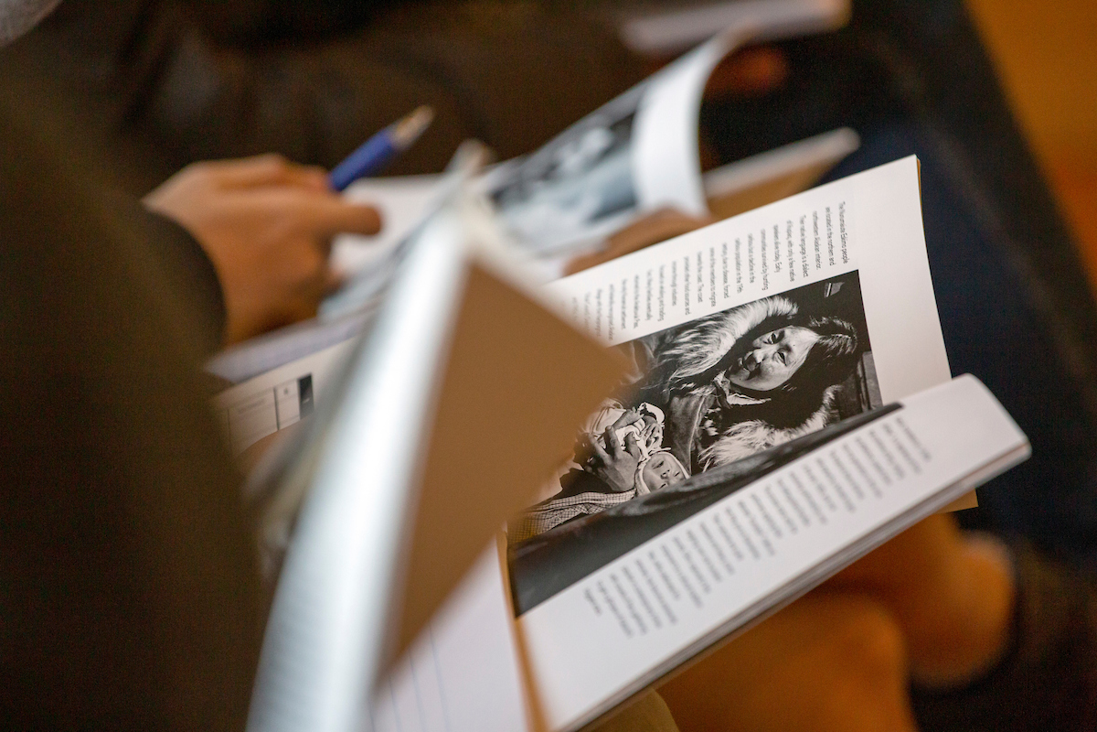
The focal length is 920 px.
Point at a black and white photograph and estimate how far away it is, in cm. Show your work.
Location: (712, 403)
Opposite edges: (508, 532), (863, 312)
Apparent span = √((863 - 508)² + (532 - 312)²) = 418 px
True span ≈ 16.1 cm
Depth = focal length · true span / apparent span = 920 · 16.1 / 418 = 35.4 cm
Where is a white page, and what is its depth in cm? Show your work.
Location: (785, 264)
Opposite edges: (545, 287), (927, 264)
Apparent span = √((927 - 545)² + (287 - 264)²) = 383 px
True span ≈ 14.8 cm
Depth = focal length · true span / apparent span = 920 · 14.8 / 383 = 35.6 cm
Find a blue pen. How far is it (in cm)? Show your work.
Location: (380, 148)
Opposite edges: (330, 185), (433, 110)
Apparent span = √((433 - 330)² + (185 - 110)²) = 127 px
True span ≈ 8.0 cm
Depth = focal length · true span / apparent span = 920 · 8.0 / 127 = 58.0 cm
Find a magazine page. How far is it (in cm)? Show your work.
Location: (612, 161)
Opposite edges: (514, 234), (737, 40)
Apparent span = √((737 - 514)² + (234 - 40)²) = 296 px
True span ≈ 17.6 cm
Depth = focal length · true span / apparent span = 920 · 17.6 / 296 = 54.7 cm
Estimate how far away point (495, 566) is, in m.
0.351
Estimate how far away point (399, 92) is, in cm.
65.9
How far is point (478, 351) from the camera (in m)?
0.289
